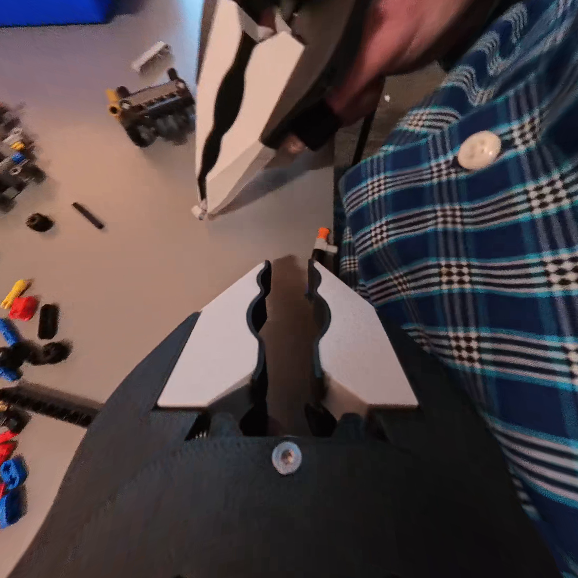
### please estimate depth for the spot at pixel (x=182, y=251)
Roughly 17.2 cm from the viewpoint.

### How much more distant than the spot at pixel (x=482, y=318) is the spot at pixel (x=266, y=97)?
The spot at pixel (x=266, y=97) sits 4.5 cm further back.

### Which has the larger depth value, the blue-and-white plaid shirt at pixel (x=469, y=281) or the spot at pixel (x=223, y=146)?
The farther one is the spot at pixel (x=223, y=146).

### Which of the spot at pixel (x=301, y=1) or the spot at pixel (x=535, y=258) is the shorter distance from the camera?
The spot at pixel (x=535, y=258), I think.

